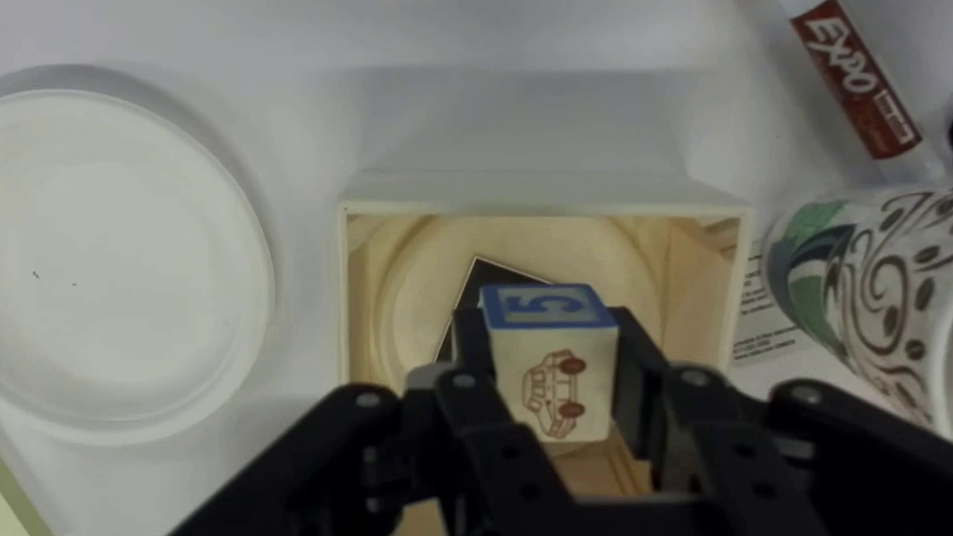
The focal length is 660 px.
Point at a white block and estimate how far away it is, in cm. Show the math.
Position in the image: (557, 384)
Opposite edges: (548, 285), (550, 442)
Size in the image = √((550 − 548)² + (442 − 285)²) = 157 px
Physical size ≈ 4.0 cm
Distance = focal length × physical size / size in the image = 660 × 4.0 / 157 = 16.8 cm
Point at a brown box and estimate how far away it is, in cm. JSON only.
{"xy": [543, 198], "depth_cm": 21.6}
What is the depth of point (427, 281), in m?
0.272
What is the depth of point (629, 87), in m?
0.252
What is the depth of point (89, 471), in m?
0.309
